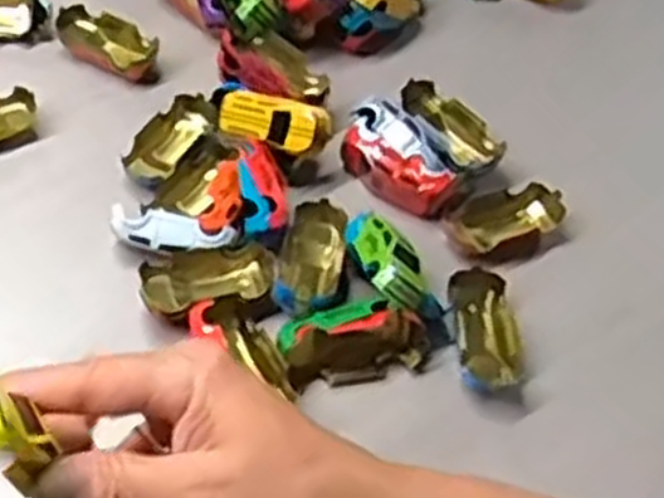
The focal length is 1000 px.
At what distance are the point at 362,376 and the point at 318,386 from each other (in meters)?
0.021

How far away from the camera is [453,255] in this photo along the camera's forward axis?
0.535m

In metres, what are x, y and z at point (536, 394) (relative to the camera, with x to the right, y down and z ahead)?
(0.091, 0.067, 0.494)

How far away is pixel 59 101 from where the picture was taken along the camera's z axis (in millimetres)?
568

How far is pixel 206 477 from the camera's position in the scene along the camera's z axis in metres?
0.329

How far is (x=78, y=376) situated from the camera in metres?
0.341

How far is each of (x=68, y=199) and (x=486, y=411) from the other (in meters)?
0.234

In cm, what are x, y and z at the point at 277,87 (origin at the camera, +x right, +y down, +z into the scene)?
(-3.2, -9.1, 56.2)

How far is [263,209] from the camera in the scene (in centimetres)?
50.5

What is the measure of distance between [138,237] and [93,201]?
0.045 metres

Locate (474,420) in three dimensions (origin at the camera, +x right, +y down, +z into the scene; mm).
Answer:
(62, 78, 480)

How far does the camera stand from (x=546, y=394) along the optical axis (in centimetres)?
49.5

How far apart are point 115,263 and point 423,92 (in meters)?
0.207

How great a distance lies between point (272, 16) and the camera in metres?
0.575

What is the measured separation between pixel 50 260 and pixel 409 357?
0.182 meters

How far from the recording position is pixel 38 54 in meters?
0.589

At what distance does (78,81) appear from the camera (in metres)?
0.580
